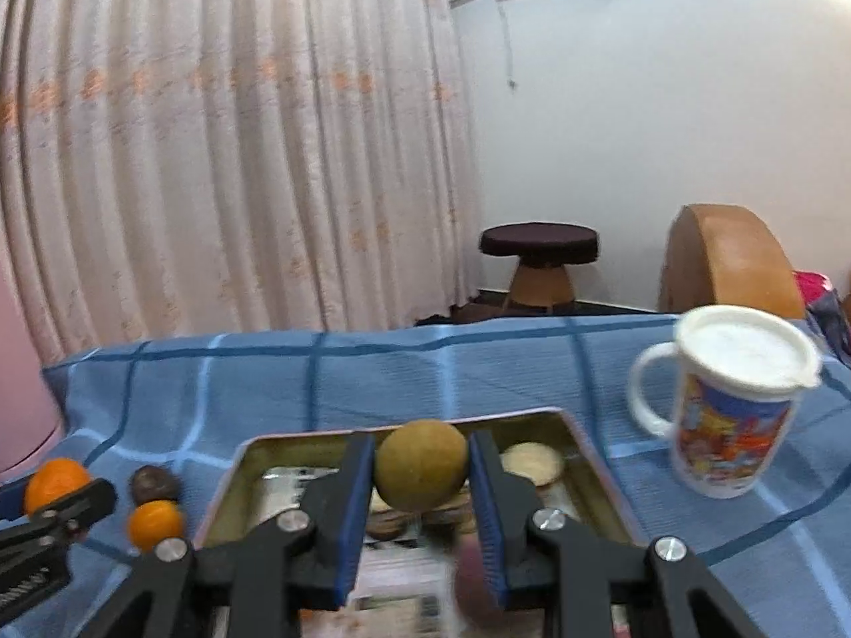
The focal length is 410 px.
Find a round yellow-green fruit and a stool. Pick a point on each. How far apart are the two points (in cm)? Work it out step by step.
Round yellow-green fruit: at (420, 467), depth ≈ 10.6 cm
Stool: at (546, 247), depth ≈ 182.7 cm
Offset in the image plane ≈ 77.6 cm
Depth offset = 182.7 − 10.6 = 172.1 cm
Straight-line distance = √(offset in the image plane² + depth offset²) = √(77.6² + 172.1²) = 188.8 cm
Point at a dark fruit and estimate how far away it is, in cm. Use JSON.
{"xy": [150, 485], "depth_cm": 23.1}
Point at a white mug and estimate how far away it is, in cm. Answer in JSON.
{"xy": [746, 367], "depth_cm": 16.6}
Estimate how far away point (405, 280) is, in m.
2.071
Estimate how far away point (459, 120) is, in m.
2.148
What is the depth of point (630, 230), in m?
2.086
